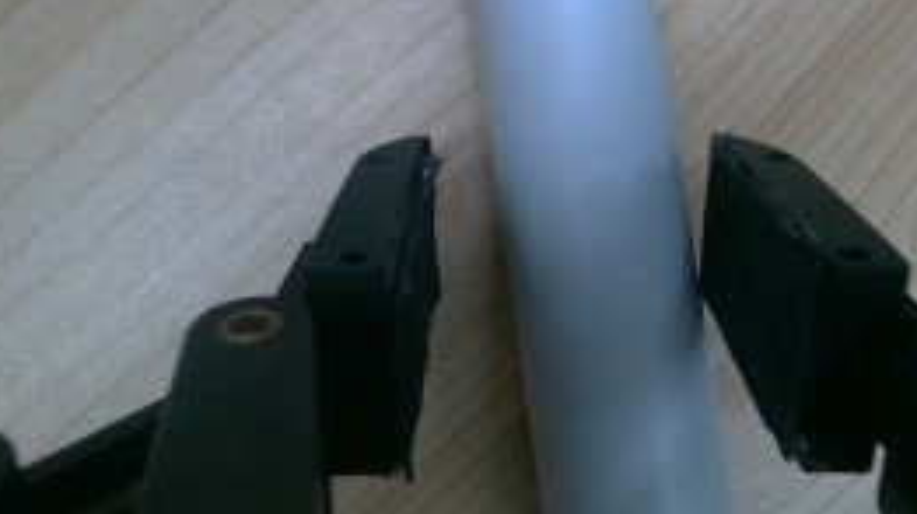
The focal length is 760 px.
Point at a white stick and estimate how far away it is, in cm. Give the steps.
Position in the image: (631, 456)
Edge pixels: (494, 167), (674, 142)
Size in the image = √((674 − 494)² + (167 − 142)²) = 182 px
True size ≈ 2.1 cm
Depth = focal length × true size / size in the image = 760 × 2.1 / 182 = 8.8 cm
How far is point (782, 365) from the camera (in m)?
0.076
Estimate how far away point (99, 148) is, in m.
0.112
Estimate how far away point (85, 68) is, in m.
0.112
